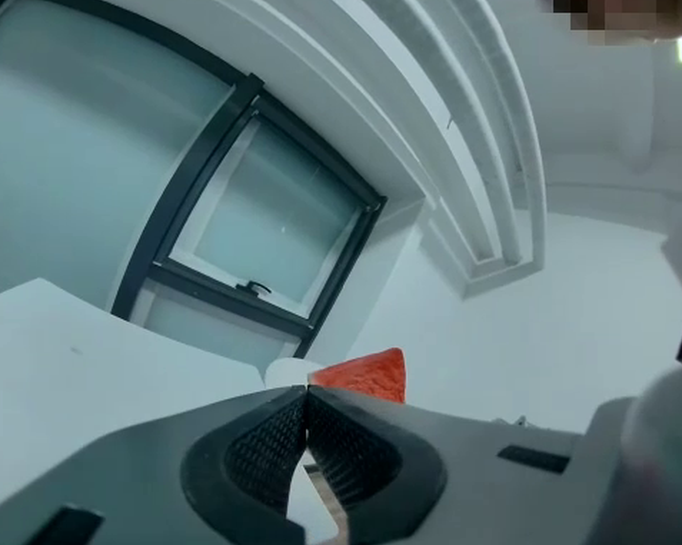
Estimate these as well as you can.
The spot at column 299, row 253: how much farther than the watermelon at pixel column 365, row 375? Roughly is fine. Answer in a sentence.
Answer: Depth-wise, the spot at column 299, row 253 exceeds the watermelon at pixel column 365, row 375 by 954 millimetres.
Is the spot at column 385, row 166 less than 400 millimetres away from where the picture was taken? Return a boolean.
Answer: false
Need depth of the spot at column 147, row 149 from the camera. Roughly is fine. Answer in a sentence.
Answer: The distance between the lens and the spot at column 147, row 149 is 568 millimetres.
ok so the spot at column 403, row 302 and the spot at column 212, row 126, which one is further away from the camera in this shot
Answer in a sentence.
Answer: Between the spot at column 403, row 302 and the spot at column 212, row 126, the one lying at greater depth is the spot at column 403, row 302.
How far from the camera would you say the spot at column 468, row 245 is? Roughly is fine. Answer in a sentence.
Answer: As far as I can tell, the spot at column 468, row 245 is 1577 millimetres from the camera.
